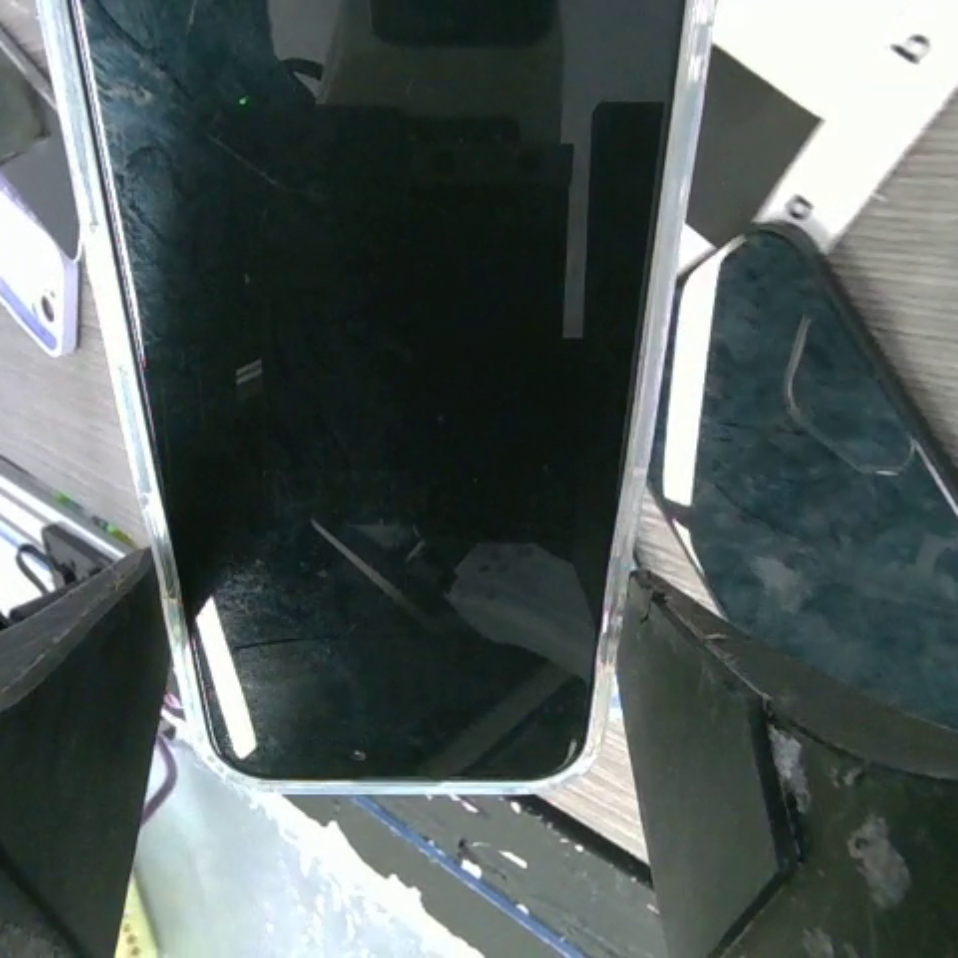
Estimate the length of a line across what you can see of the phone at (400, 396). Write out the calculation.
Physical size ≈ 7.1 cm
Edge pixels: (130, 396), (643, 396)
Size in the image = 643 − 130 = 513 px
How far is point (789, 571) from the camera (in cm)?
22.6
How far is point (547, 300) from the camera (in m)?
0.113
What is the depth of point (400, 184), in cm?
10.7
